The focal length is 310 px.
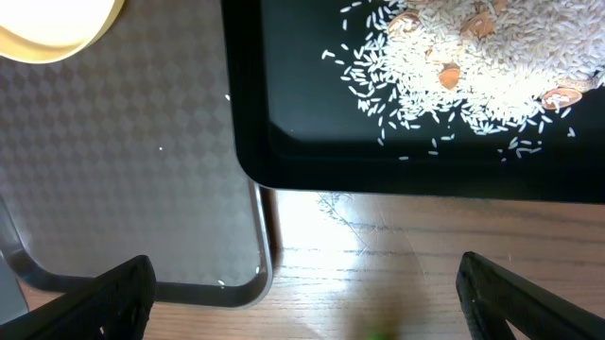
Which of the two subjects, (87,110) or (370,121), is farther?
(87,110)

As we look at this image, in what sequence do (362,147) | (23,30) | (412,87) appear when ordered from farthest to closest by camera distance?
(23,30) > (362,147) > (412,87)

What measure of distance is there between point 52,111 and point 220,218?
0.173 metres

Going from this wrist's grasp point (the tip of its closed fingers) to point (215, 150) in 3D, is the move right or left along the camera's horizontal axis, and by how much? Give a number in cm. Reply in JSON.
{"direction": "left", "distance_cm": 6.6}

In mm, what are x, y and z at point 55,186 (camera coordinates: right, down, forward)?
(-232, 17, 288)

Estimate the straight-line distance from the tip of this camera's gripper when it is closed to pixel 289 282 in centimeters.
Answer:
18.7

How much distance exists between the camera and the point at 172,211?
0.268 m

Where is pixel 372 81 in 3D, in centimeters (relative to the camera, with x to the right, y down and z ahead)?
(4.8, -5.7, 20.1)

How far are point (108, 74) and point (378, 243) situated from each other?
0.251 m

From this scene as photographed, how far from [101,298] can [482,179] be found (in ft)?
0.672

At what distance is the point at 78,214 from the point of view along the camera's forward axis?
29.3 centimetres

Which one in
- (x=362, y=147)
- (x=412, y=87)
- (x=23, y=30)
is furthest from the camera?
(x=23, y=30)

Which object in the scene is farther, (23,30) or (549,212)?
(23,30)

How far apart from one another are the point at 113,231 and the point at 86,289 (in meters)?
0.255

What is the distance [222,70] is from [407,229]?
180 mm

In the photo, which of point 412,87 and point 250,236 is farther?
point 250,236

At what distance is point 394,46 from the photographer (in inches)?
7.52

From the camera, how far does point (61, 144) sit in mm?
271

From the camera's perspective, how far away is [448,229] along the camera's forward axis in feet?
0.737

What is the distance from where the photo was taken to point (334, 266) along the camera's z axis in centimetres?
25.5

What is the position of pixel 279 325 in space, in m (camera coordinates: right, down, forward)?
(-0.019, 0.147, 0.287)

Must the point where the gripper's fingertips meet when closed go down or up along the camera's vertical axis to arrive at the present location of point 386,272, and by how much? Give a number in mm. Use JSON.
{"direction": "down", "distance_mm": 49}

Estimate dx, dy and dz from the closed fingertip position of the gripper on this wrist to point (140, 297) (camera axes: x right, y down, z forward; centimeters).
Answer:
(-4.7, 0.3, -0.5)

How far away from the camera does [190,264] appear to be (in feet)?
0.931

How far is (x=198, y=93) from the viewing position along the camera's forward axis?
0.229 metres

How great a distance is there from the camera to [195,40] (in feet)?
0.712

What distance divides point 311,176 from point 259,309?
15.3 centimetres
